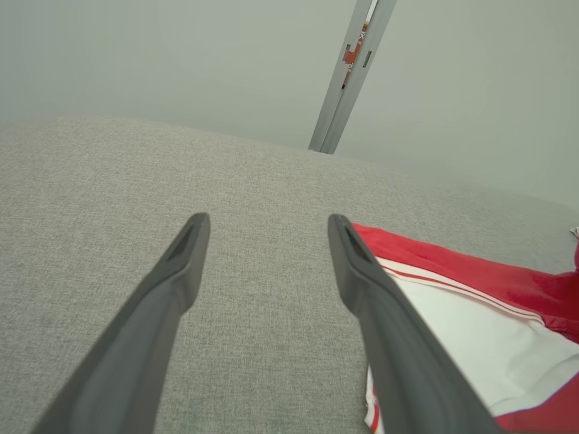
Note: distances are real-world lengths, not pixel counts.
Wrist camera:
The straight-line distance between the spot at pixel <7, 221> and the spot at pixel <551, 160> is 120.8 cm.
The spot at pixel <7, 221> has a depth from the camera of 21.2 cm.
Checking the spot at pixel <86, 291> against the spot at pixel <25, 44>, the farther from the camera turns out to be the spot at pixel <25, 44>.
The range from the camera to the spot at pixel <46, 358> is 15.5 cm.
The estimated distance from the spot at pixel <46, 358> to the spot at pixel <86, 291> is 4.6 cm.
